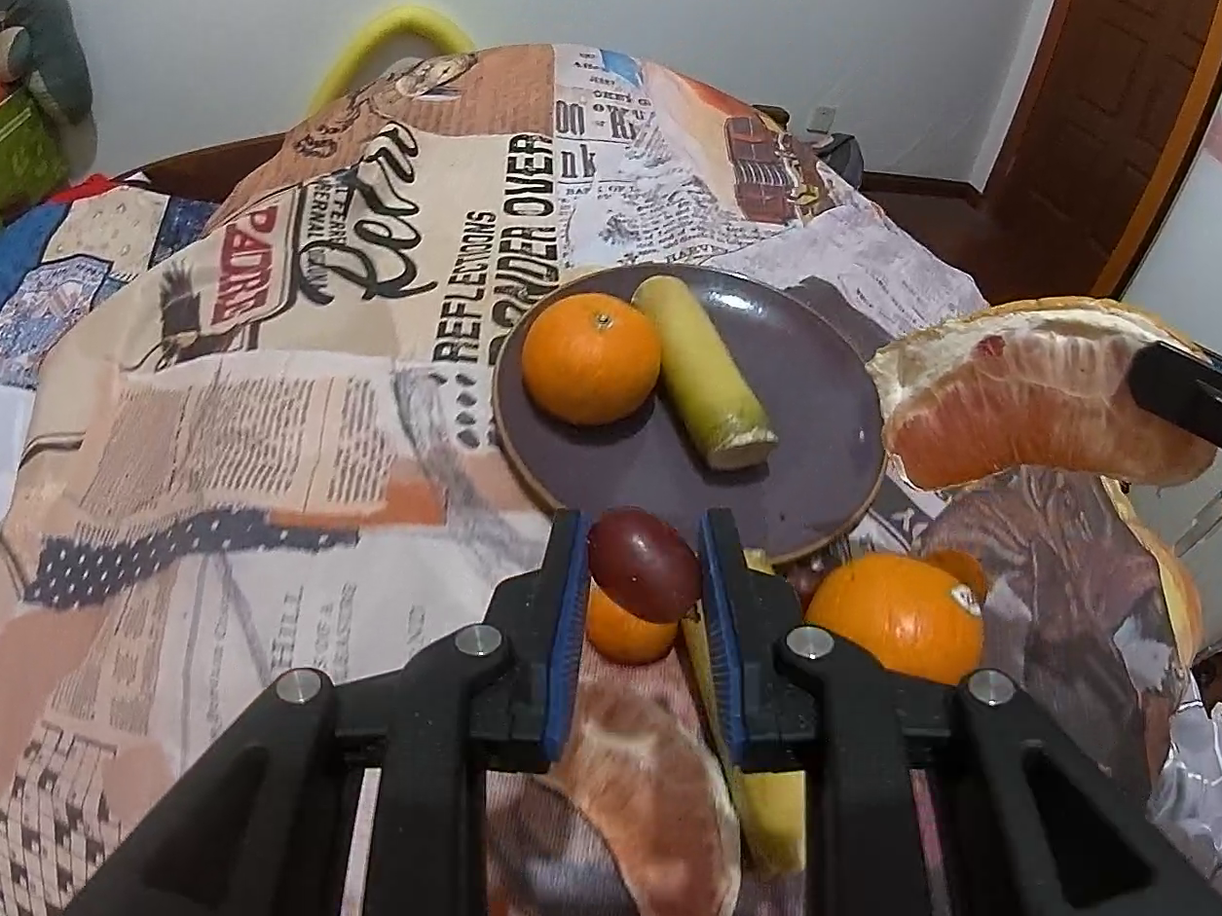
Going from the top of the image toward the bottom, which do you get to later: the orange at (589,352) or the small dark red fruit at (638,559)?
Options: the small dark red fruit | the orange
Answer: the small dark red fruit
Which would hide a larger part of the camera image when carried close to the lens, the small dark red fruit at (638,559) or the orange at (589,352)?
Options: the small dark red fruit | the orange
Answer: the orange
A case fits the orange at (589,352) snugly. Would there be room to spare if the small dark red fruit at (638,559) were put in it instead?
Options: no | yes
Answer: yes
